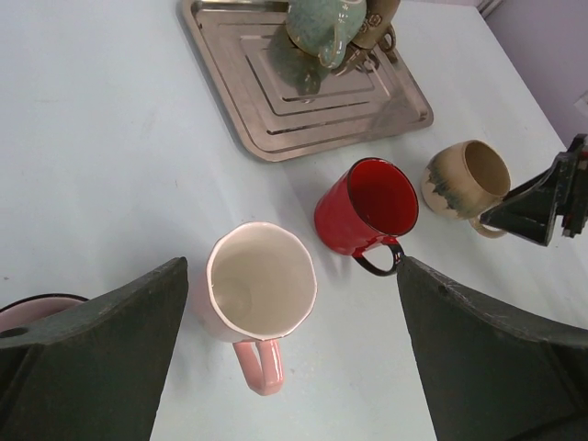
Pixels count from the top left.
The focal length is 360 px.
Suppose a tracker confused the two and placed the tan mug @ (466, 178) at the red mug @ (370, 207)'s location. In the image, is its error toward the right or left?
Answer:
Left
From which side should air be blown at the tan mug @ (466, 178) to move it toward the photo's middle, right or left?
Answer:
Right
